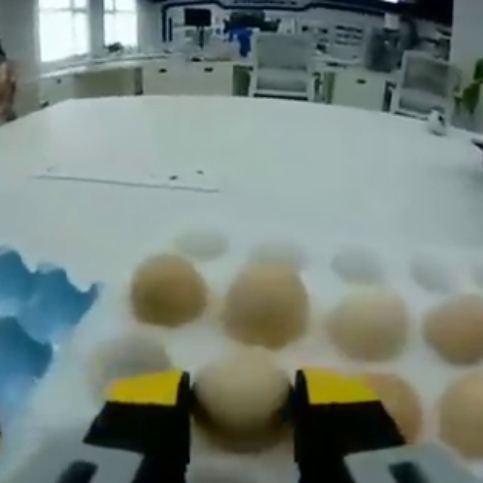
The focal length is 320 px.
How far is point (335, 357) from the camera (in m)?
0.133
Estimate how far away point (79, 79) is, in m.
2.652
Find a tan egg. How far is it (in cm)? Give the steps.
Pixel: (168, 290)
Edge pixels: (168, 253), (168, 326)
Apparent size = 326 - 253 = 73 px
Real size ~ 3.7 cm
Distance = focal length * real size / apparent size = 320 * 3.7 / 73 = 16.2 cm
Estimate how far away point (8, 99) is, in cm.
168.4
